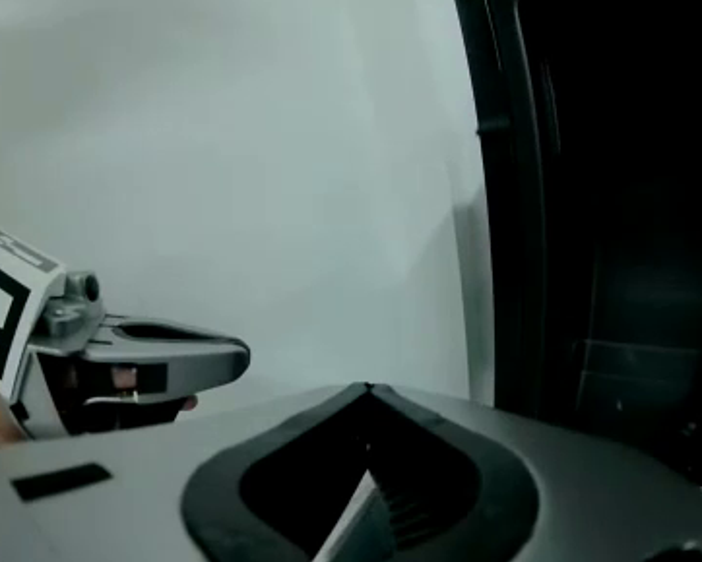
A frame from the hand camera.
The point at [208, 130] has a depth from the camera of 0.35 m.
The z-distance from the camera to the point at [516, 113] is 0.12 m.
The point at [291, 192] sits 0.45 m from the camera.
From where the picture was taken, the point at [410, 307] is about 0.62 m away.
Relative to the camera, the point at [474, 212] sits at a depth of 0.51 m.
